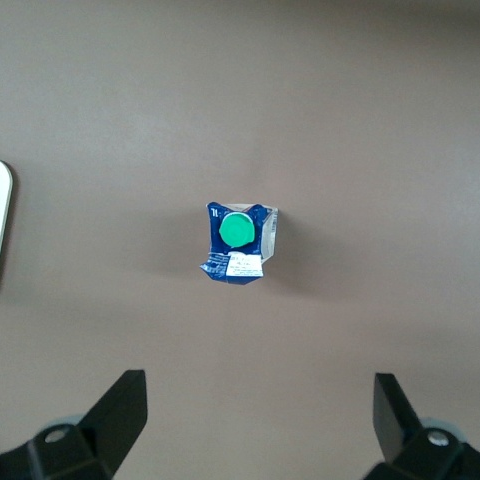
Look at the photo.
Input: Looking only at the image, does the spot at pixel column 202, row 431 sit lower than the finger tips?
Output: yes
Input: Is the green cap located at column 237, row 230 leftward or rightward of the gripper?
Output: left
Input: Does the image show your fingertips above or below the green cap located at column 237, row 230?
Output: below
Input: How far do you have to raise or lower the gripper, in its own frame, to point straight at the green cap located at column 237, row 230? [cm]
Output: up by 4.5 centimetres
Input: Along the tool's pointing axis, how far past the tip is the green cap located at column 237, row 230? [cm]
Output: 22.0 centimetres
